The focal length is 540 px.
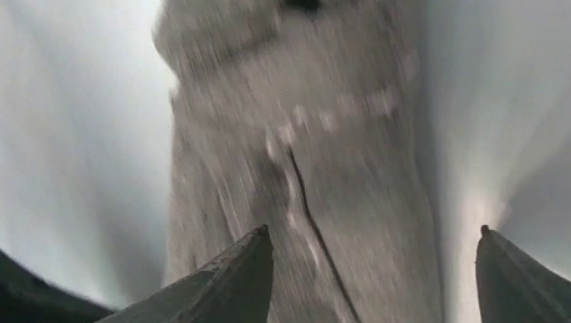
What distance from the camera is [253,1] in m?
0.156

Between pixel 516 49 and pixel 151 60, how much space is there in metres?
0.153

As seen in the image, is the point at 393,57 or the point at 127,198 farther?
the point at 127,198

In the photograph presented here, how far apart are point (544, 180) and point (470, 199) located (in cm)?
2.2

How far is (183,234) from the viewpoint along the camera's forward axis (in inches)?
8.52

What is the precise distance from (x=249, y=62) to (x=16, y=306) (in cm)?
18.8

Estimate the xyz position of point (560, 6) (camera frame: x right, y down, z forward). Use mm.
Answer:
(62, -35, 114)

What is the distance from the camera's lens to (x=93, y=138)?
0.930ft

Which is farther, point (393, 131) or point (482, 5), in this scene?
point (393, 131)

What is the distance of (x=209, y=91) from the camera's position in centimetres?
17.6

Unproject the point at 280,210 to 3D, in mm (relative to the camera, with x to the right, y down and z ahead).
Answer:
(-1, 16, 173)

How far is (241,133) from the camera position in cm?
17.4

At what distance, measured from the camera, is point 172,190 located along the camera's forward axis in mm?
215

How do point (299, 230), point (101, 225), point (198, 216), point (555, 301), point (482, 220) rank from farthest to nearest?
point (101, 225)
point (198, 216)
point (299, 230)
point (482, 220)
point (555, 301)

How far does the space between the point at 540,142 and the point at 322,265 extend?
77mm

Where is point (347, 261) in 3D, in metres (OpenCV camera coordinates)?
(0.019, 0.031, 0.163)

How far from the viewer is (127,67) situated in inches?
9.58

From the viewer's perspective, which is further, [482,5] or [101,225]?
[101,225]

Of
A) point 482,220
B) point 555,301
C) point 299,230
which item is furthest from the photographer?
point 299,230

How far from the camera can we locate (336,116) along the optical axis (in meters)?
0.149

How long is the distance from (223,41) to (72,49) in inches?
5.15

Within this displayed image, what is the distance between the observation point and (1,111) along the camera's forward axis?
351 mm
